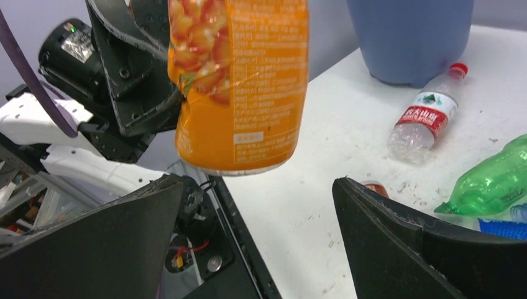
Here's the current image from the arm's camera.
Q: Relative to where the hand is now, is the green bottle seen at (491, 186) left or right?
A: right
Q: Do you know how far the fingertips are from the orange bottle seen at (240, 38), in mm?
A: 78
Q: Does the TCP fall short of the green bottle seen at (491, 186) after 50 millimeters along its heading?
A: yes
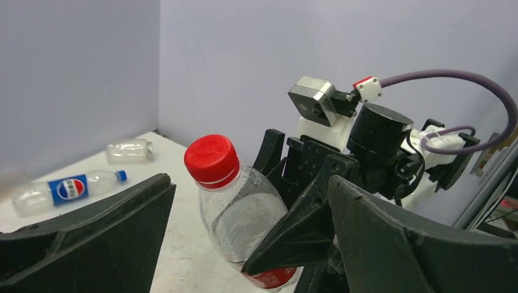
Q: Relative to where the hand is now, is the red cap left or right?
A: left
